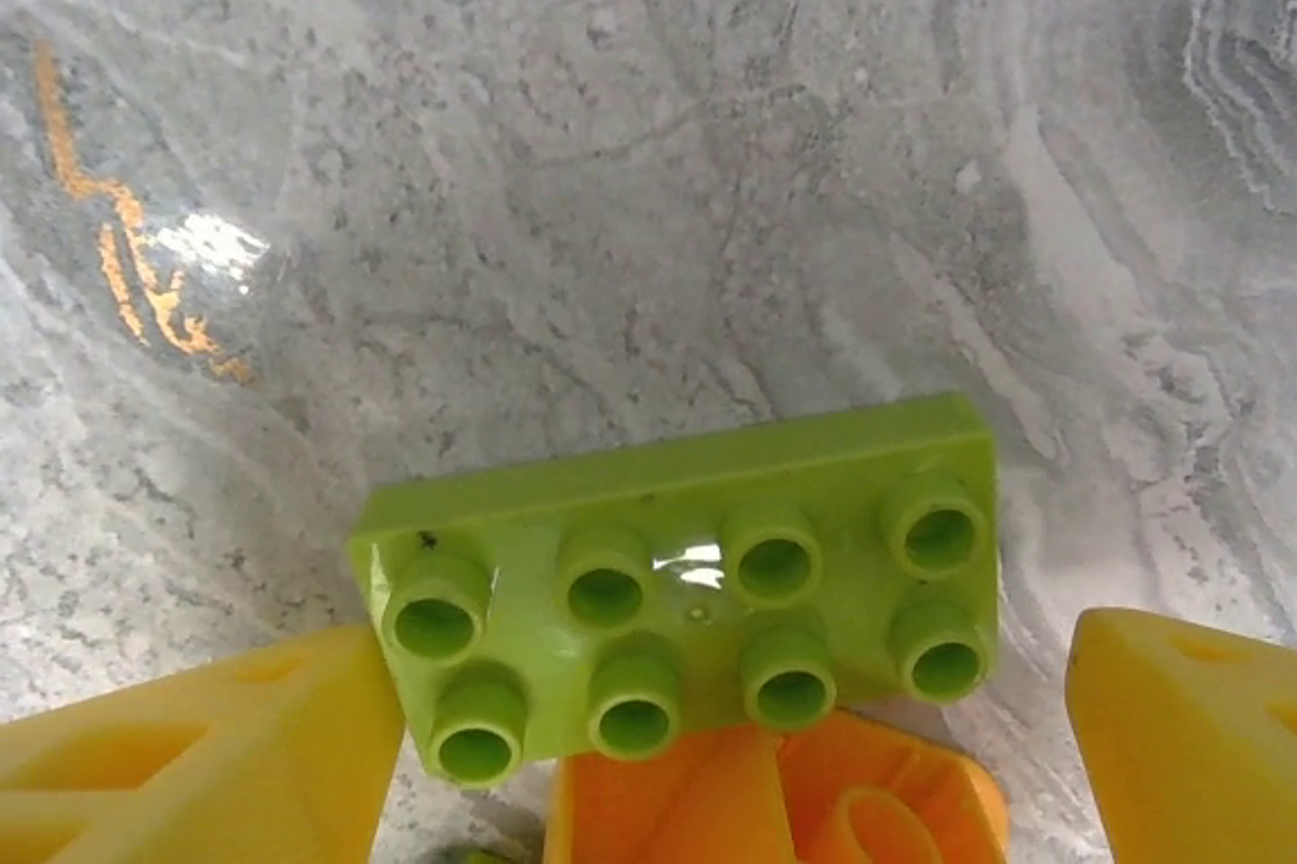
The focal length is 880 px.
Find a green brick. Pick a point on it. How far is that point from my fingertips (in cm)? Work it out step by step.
Where the fingertips would meet: at (734, 657), depth ≈ 9.3 cm
Green brick: at (614, 603), depth ≈ 8.6 cm
Forward = object depth - fingertip depth = 8.6 - 9.3 = -0.7 cm
Right of the fingertips ≈ -1.2 cm
Down from the fingertips ≈ -0.8 cm
Distance = sqrt(forward^2 + right^2 + down^2) = sqrt((-0.7)^2 + (-1.2)^2 + (-0.8)^2) = 1.6 cm
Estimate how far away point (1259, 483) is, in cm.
10.3
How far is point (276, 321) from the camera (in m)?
0.08
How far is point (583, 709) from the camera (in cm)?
9.2
